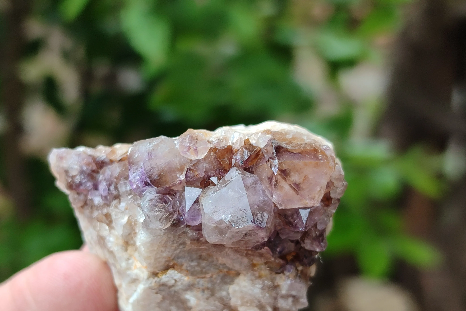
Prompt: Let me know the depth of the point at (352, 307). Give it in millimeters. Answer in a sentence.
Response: Along the camera's viewing axis, the point at (352, 307) is 520 mm out.

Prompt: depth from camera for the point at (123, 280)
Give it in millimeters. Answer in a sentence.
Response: The photo places the point at (123, 280) at a depth of 236 mm.

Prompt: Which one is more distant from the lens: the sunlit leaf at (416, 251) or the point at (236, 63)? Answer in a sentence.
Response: Of the two, the sunlit leaf at (416, 251) and the point at (236, 63), the farther is the sunlit leaf at (416, 251).

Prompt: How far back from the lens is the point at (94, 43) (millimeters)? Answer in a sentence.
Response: Looking through the camera, the point at (94, 43) is about 373 mm away.

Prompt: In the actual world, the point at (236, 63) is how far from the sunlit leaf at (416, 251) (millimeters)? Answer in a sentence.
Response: distance from the point at (236, 63) to the sunlit leaf at (416, 251) is roughly 171 mm

